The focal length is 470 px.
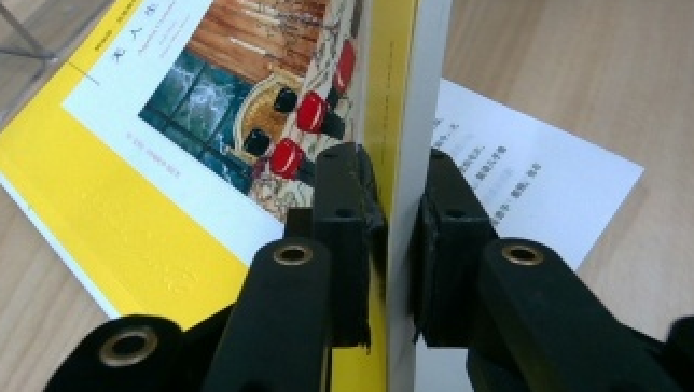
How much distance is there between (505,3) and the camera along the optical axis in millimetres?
219

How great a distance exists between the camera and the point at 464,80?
7.74 inches

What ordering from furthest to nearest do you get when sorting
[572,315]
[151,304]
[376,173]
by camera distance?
[151,304]
[376,173]
[572,315]

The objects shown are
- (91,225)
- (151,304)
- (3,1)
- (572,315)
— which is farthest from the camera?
(3,1)

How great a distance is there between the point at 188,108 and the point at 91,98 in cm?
6.1

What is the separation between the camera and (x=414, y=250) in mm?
87

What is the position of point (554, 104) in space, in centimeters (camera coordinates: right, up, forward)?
(8.1, 3.6, 18.2)

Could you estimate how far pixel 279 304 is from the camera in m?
0.064

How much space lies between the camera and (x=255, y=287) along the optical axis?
2.68 inches

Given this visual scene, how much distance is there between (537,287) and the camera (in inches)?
2.61

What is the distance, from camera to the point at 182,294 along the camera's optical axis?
166 millimetres

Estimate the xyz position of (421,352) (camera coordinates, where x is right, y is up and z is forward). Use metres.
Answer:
(0.022, -0.046, 0.138)

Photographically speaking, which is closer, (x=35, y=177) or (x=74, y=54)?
(x=35, y=177)

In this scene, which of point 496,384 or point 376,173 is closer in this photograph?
point 496,384

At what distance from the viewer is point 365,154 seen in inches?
4.21

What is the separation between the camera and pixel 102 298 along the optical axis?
0.170 m

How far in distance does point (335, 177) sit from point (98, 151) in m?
0.158

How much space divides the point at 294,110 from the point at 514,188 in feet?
0.286

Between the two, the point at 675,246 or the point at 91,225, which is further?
the point at 91,225

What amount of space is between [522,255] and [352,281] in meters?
0.029

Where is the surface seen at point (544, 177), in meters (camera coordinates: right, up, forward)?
(0.070, 0.006, 0.165)

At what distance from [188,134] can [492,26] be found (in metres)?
0.143

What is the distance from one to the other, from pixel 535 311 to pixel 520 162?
0.390 ft
